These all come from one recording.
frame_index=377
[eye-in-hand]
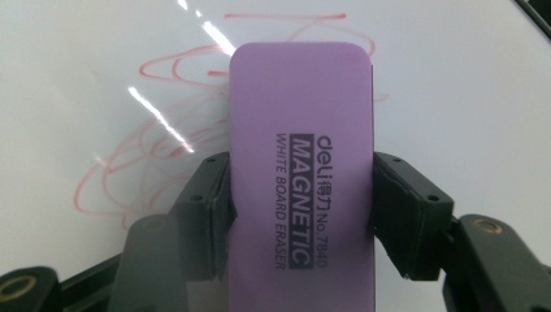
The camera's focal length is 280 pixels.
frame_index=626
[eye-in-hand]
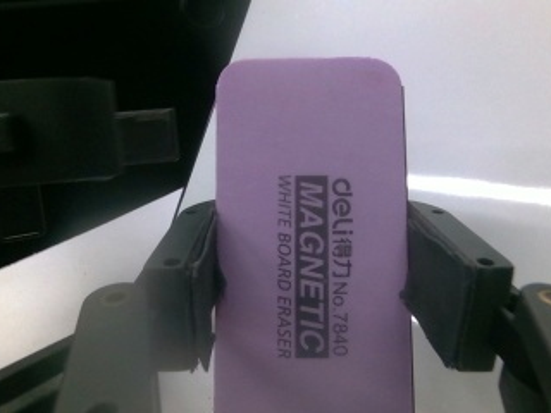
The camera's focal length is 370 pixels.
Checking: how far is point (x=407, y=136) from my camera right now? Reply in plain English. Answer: 18.9 cm.
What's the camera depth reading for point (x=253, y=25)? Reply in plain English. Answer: About 30.2 cm.
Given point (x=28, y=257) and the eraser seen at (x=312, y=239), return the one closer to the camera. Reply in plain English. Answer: The closer one is the eraser seen at (x=312, y=239).
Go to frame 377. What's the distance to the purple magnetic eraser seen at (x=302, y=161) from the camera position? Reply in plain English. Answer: About 8.5 cm.
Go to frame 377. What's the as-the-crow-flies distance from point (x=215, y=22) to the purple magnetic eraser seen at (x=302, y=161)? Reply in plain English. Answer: Around 8.0 cm, point to point.
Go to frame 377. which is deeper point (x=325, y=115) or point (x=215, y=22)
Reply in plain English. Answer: The farther one is point (x=215, y=22).
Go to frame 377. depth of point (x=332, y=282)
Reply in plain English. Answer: About 8.6 cm from the camera.
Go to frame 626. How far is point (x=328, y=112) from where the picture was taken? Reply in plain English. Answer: Estimated at 8.5 cm.
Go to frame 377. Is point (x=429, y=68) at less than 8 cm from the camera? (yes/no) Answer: no
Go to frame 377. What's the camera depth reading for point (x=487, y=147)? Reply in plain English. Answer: I'd estimate 12.8 cm.
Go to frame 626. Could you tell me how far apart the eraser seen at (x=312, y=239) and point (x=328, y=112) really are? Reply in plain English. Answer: Around 2.9 cm, point to point.
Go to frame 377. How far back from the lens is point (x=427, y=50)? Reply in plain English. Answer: 12.8 cm.
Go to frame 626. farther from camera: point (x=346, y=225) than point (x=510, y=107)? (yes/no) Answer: no
